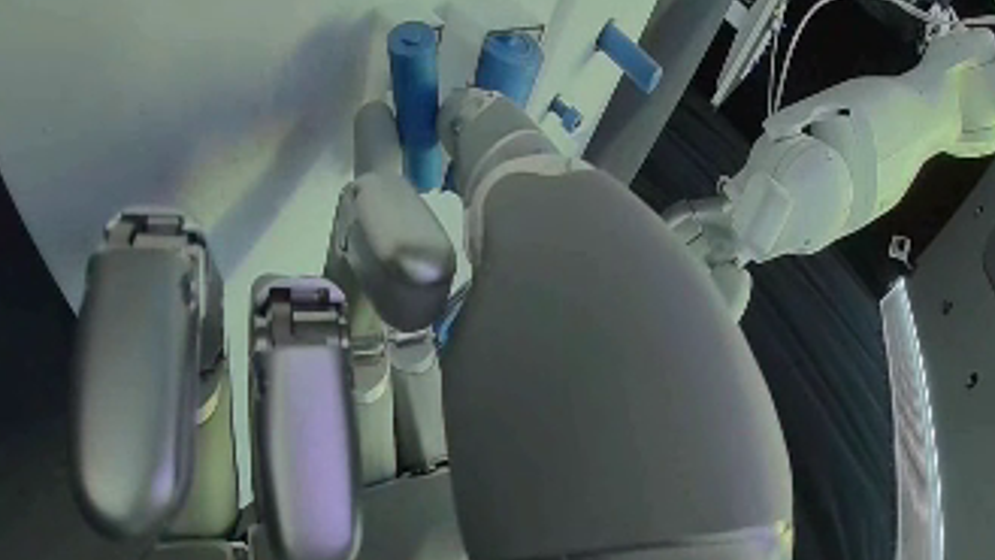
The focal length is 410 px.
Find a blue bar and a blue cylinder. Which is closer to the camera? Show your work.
Blue bar: pixel (509, 68), depth: about 14.2 cm
Blue cylinder: pixel (624, 52), depth: about 22.6 cm
Depths: 14.2 < 22.6
Closer: blue bar
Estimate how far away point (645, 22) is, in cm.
31.6
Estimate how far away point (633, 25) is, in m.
0.279
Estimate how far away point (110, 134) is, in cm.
7.9
